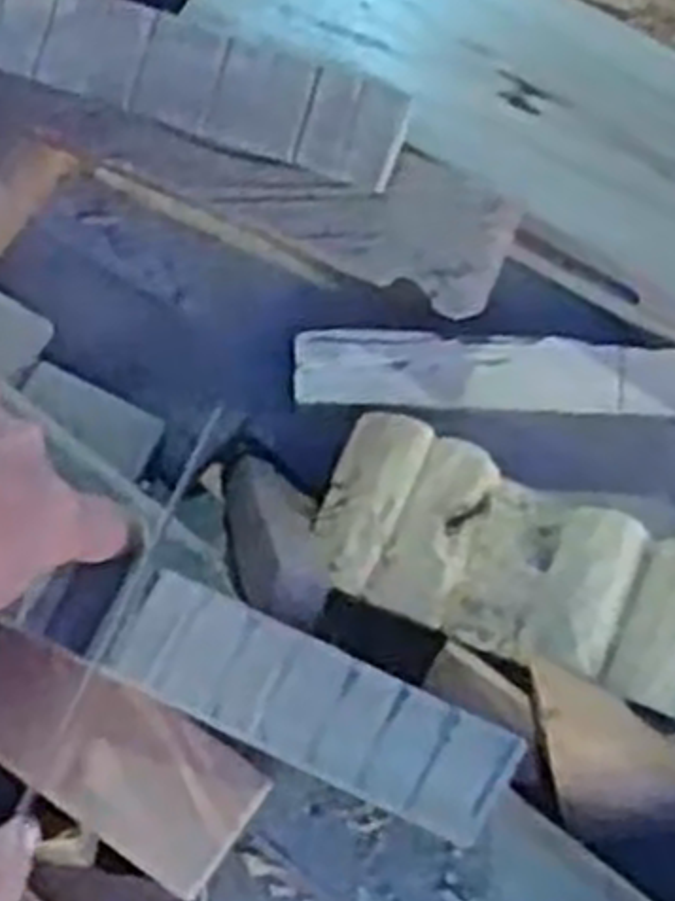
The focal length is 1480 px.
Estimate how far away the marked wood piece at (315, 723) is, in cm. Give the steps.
Opposite edges: (128, 619), (496, 799)
Physical size ≈ 13.4 cm
Apparent size = √((496 − 128)² + (799 − 619)²) = 410 px
Depth = focal length × physical size / apparent size = 1480 × 13.4 / 410 = 48.4 cm
